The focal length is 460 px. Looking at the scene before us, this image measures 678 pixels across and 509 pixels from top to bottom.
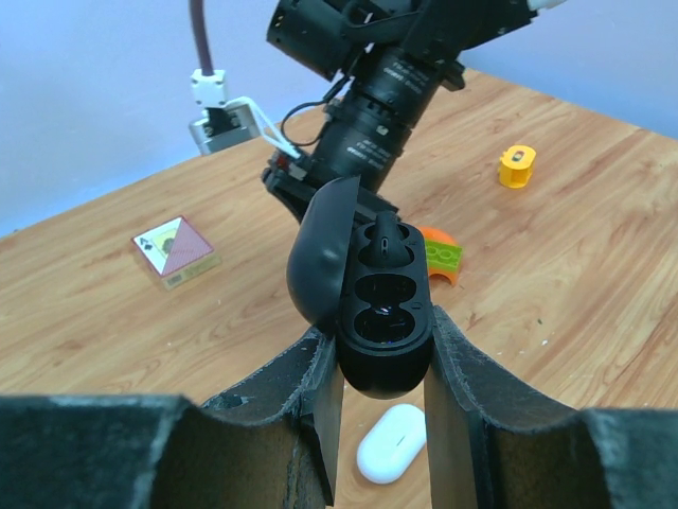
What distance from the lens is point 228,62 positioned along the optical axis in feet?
2.319

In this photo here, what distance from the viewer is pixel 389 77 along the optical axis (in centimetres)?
30.7

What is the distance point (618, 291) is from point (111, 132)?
0.670 metres

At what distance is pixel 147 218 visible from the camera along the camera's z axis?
24.66 inches

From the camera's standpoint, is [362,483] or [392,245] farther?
[362,483]

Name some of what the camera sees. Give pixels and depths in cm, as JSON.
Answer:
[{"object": "orange-and-green toy", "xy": [441, 255], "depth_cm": 48.1}, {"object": "open black charging case", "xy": [385, 318], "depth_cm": 11.4}, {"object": "closed white case", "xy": [392, 442], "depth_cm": 34.5}, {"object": "black bud", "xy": [388, 235], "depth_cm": 13.3}, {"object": "playing-card box", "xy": [175, 249], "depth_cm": 54.3}]

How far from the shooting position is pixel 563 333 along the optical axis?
0.425m

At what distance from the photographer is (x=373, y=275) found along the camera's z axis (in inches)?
4.93

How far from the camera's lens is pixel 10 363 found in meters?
0.475

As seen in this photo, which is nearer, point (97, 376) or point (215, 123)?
point (215, 123)

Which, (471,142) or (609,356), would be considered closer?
(609,356)

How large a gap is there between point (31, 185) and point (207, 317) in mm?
334

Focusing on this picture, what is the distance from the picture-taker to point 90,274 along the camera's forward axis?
55.7cm

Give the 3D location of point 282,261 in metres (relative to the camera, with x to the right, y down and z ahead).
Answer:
(-0.064, 0.008, 0.541)

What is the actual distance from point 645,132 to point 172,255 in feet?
2.362

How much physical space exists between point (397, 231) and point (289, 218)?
46.9cm

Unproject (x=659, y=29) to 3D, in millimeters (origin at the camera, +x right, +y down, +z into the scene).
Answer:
(486, -343, 642)

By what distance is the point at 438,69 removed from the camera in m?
0.304
